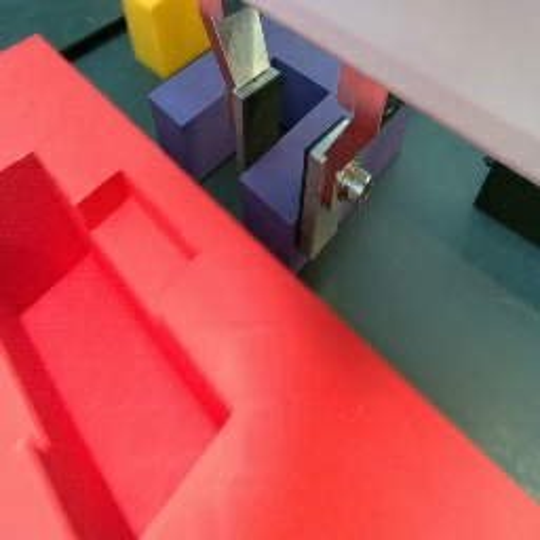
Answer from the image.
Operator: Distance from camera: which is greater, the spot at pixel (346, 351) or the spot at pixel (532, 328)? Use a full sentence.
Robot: Of the spot at pixel (346, 351) and the spot at pixel (532, 328), the camera is farther from the spot at pixel (532, 328).
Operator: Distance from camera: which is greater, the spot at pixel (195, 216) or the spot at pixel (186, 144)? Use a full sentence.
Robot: Of the spot at pixel (195, 216) and the spot at pixel (186, 144), the camera is farther from the spot at pixel (186, 144).
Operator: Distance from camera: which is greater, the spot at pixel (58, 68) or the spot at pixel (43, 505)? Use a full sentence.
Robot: Of the spot at pixel (58, 68) and the spot at pixel (43, 505), the camera is farther from the spot at pixel (58, 68).
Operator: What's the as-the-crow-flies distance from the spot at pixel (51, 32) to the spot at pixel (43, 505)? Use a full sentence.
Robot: The straight-line distance between the spot at pixel (51, 32) and the spot at pixel (43, 505) is 26.5cm.
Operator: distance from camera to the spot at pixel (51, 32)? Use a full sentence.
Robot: The spot at pixel (51, 32) appears at a camera distance of 23.9cm.
